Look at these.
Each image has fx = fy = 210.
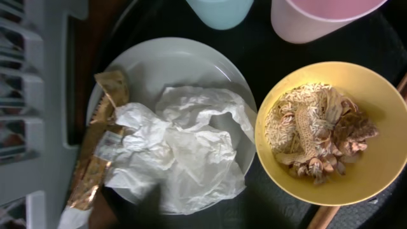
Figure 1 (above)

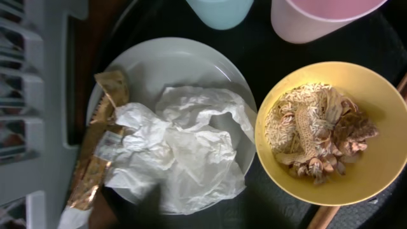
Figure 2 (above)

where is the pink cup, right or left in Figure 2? Right
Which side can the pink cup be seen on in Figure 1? Right
